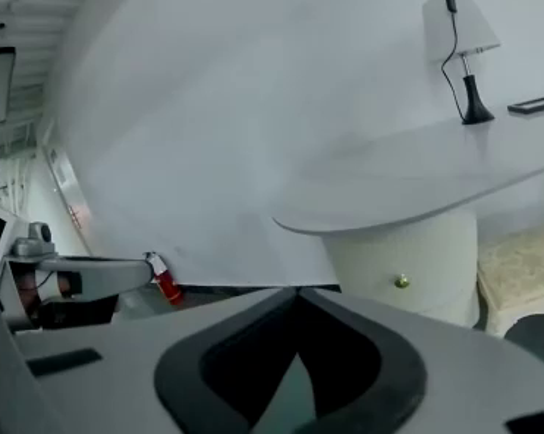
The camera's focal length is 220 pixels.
depth reading for the lamp at pixel [467, 53] = 33.4 cm
far object point [145, 251] vs point [126, 112] = Point [145, 251]
point [459, 60] to the lamp at pixel [467, 53] straight line = 6.4 cm
point [459, 60] vs point [456, 100] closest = Point [459, 60]
distance from camera to point [267, 184] = 100.5 cm
point [267, 184] / point [145, 251] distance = 142.3 cm
point [126, 112] / point [456, 100] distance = 172.3 cm
est. distance point [489, 320] to point [142, 254] = 222.5 cm
